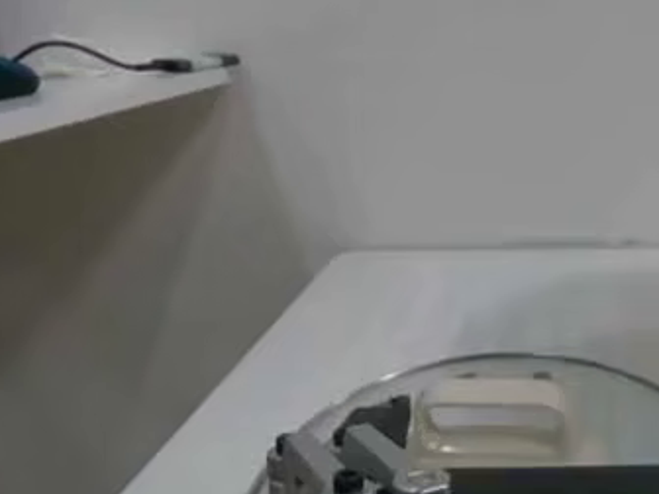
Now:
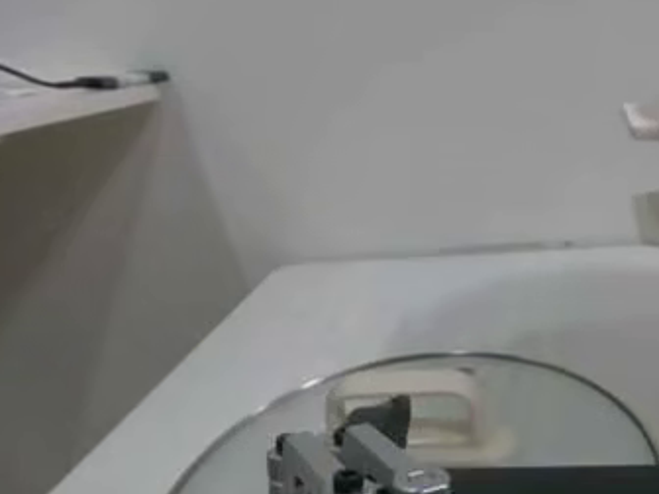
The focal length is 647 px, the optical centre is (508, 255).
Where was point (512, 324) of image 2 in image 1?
[580, 326]
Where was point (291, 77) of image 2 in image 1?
[360, 65]
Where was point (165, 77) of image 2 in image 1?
[236, 60]
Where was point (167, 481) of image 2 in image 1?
[246, 472]
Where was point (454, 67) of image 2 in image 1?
[525, 60]
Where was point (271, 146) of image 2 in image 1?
[338, 134]
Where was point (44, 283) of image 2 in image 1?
[111, 260]
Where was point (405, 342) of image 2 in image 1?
[472, 339]
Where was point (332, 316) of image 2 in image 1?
[397, 309]
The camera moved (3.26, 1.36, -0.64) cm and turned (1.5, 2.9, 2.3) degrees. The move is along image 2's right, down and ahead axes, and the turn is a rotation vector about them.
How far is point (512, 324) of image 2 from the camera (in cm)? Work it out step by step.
Same point in image 1: (580, 326)
Lens distortion: small
Without the rotation = (580, 326) rotated by (-1.5, -2.9, -2.3) degrees = (550, 341)
Parallax in x = 550 - 512 = 38 px
Pixels from centre = 550 - 508 = 42 px
Depth = (focal length * move right - pixels from centre * move ahead) / parallax = (647 * 3.26 - 42 * (-0.64)) / 38 = (2109.22 - (-26.88)) / 38 = 2136.1 / 38 = 56.2 cm
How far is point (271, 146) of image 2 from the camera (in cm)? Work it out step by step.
Same point in image 1: (338, 134)
Lens distortion: small
Without the rotation = (338, 134) rotated by (-1.5, -2.9, -2.3) degrees = (299, 157)
Parallax in x = 299 - 271 = 28 px
Pixels from centre = 299 - 508 = -209 px
Depth = (focal length * move right - pixels from centre * move ahead) / parallax = (647 * 3.26 - (-209) * (-0.64)) / 28 = (2109.22 - 133.76) / 28 = 1975.46 / 28 = 70.6 cm
